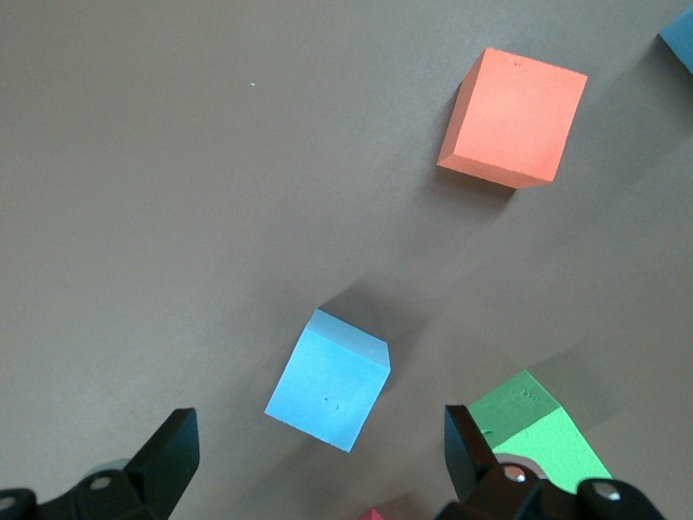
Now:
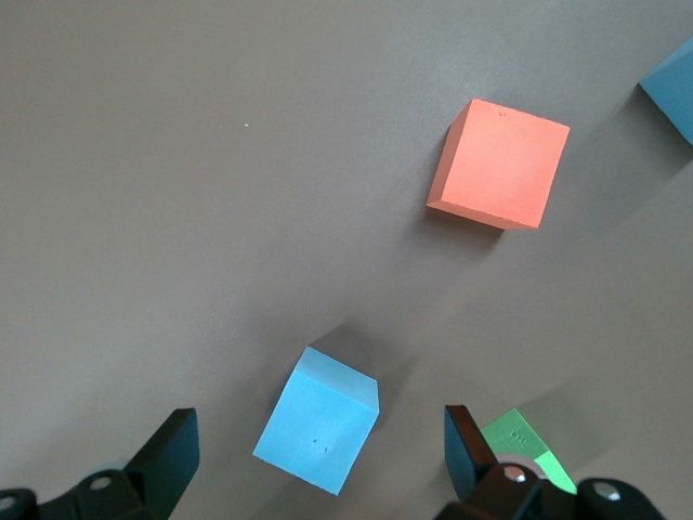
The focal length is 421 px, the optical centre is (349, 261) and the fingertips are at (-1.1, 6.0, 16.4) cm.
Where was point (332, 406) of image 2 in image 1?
[343, 366]
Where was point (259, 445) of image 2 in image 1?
[270, 404]
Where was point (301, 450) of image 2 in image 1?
[313, 408]
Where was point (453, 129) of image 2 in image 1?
[465, 82]
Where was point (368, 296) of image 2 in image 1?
[378, 258]
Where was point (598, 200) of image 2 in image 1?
[613, 157]
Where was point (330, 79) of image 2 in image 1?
[338, 35]
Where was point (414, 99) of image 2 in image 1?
[424, 54]
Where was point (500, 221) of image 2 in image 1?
[513, 177]
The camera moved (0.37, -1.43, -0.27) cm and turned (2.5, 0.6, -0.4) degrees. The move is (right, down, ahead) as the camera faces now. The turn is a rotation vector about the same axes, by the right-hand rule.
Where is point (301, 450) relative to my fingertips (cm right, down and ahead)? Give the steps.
In image 1: (313, 408)
Lens distortion: small
Corrected for the turn = (313, 408) rotated by (-2.5, -0.6, 0.4) degrees = (307, 429)
Parallax in y = 429 - 450 = -21 px
Pixels from centre = 429 - 261 = 168 px
Depth = (focal length * move down - pixels from centre * move ahead) / parallax = (421 * (-1.43) - 168 * (-0.27)) / (-21) = (-602.03 - (-45.36)) / (-21) = -556.67 / (-21) = 26.5 cm
Right of the camera = (x - centre x) * depth / focal length = (301 - 349) * 26.5 / 421 = -3.0 cm
Down from the camera = (y - centre y) * depth / focal length = (450 - 261) * 26.5 / 421 = 11.9 cm
Offset = (right, down, depth) - fingertips = (-3.0, 11.9, 26.5) - (-1.1, 6.0, 16.4) = (-1.9, 5.9, 10.1) cm
Would closing now pinch that exact spot? no
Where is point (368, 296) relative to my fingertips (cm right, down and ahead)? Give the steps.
In image 1: (378, 258)
Lens distortion: small
Corrected for the turn = (378, 258) rotated by (-2.5, -0.6, 0.4) degrees = (374, 277)
Parallax in y = 277 - 296 = -19 px
Pixels from centre = 277 - 261 = 16 px
Depth = (focal length * move down - pixels from centre * move ahead) / parallax = (421 * (-1.43) - 16 * (-0.27)) / (-19) = (-602.03 - (-4.32)) / (-19) = -597.71 / (-19) = 31.5 cm
Right of the camera = (x - centre x) * depth / focal length = (368 - 349) * 31.5 / 421 = 1.4 cm
Down from the camera = (y - centre y) * depth / focal length = (296 - 261) * 31.5 / 421 = 2.6 cm
Offset = (right, down, depth) - fingertips = (1.4, 2.6, 31.5) - (-1.1, 6.0, 16.4) = (2.5, -3.4, 15.1) cm
Would closing now pinch that exact spot? no
